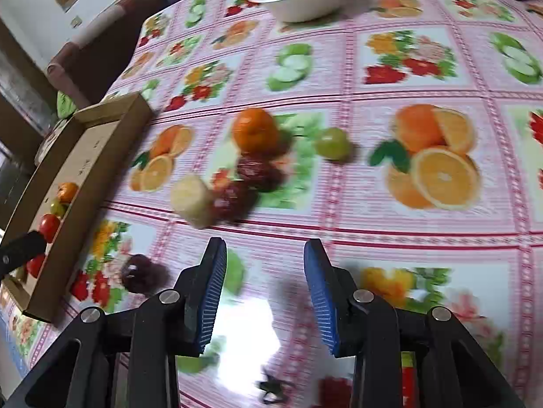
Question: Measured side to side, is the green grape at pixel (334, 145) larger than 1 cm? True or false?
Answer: true

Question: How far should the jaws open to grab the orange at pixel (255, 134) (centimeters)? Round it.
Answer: I'd say 3 cm.

